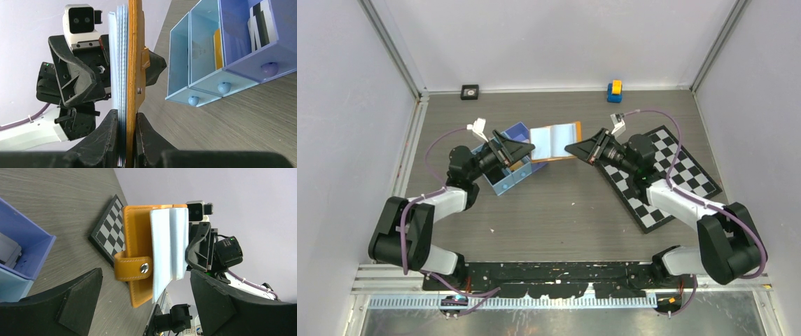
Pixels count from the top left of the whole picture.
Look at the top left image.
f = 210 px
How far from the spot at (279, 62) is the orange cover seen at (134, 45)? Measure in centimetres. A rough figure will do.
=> About 24 cm.
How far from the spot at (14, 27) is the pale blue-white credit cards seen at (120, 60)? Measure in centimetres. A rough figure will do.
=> About 69 cm.
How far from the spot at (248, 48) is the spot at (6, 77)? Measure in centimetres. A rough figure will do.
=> About 71 cm.
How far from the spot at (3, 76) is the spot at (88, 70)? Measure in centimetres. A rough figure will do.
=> About 60 cm.
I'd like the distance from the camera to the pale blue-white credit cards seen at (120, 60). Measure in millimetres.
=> About 106 mm.
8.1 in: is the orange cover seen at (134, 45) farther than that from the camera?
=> No.
